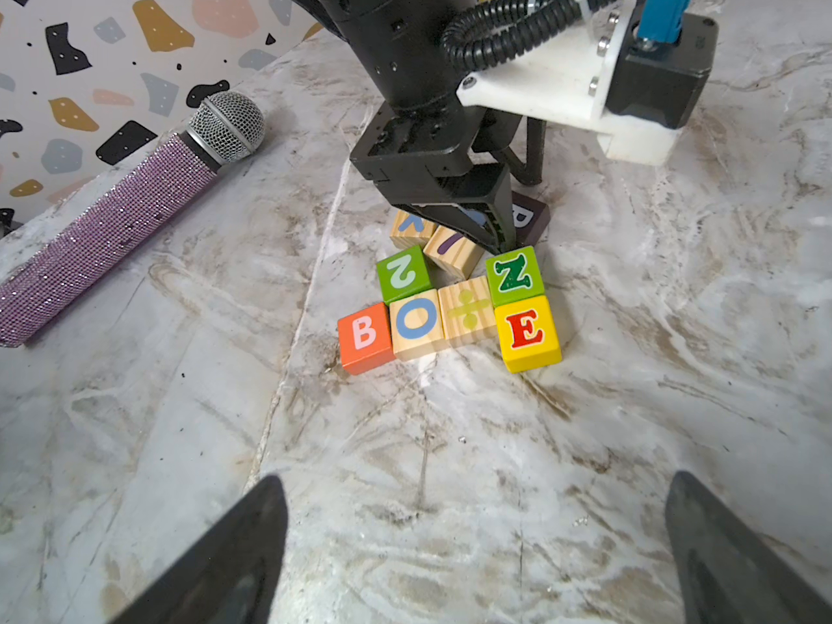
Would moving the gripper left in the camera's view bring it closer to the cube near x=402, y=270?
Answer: yes
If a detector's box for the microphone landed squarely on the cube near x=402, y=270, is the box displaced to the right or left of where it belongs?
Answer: right
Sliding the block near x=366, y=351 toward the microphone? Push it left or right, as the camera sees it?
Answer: left
